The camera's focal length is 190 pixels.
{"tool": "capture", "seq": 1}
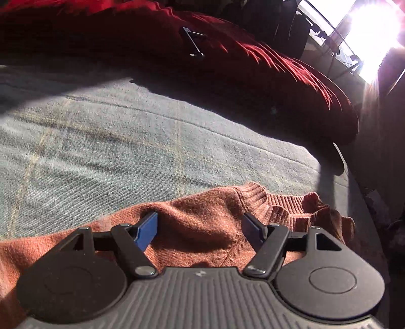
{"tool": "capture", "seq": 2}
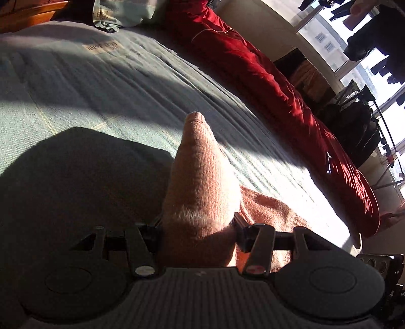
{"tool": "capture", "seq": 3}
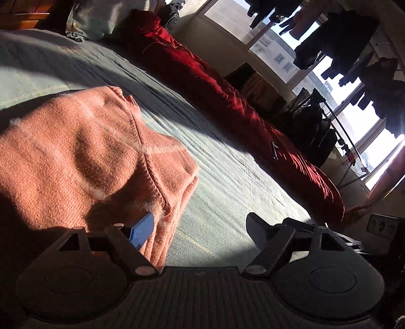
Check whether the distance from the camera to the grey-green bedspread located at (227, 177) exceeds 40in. No
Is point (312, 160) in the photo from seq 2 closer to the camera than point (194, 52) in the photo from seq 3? Yes
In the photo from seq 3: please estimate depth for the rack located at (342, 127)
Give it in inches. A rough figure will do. 65in
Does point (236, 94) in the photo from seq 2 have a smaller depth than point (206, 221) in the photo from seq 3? No
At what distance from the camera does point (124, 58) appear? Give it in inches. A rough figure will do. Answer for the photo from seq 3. 25in
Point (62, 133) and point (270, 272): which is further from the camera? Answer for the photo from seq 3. Point (62, 133)
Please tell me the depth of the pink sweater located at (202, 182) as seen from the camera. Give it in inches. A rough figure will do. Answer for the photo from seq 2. 5in
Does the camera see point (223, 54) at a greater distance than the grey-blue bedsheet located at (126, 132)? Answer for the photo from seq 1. Yes
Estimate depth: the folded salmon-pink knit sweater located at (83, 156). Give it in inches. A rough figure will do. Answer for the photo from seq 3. 7in
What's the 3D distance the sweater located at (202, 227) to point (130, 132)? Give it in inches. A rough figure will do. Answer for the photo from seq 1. 5in
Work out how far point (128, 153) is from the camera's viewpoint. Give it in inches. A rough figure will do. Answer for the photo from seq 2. 10in
